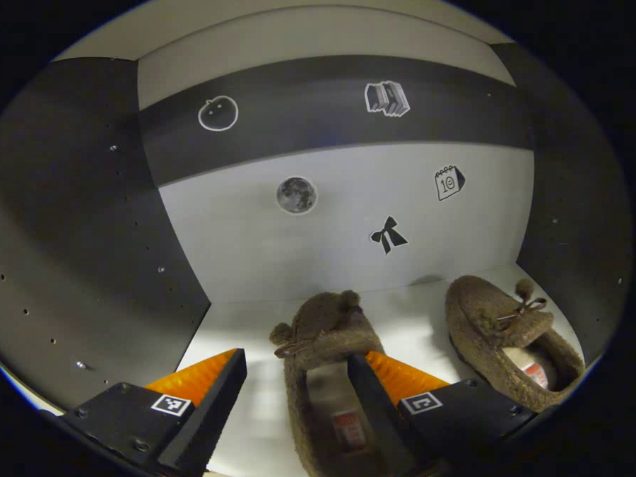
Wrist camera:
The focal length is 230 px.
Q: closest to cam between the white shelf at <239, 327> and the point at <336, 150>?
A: The point at <336, 150>
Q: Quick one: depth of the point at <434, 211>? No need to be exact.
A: Approximately 9in
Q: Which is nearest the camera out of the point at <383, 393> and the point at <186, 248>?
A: The point at <383, 393>
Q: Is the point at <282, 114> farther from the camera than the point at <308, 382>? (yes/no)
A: Yes
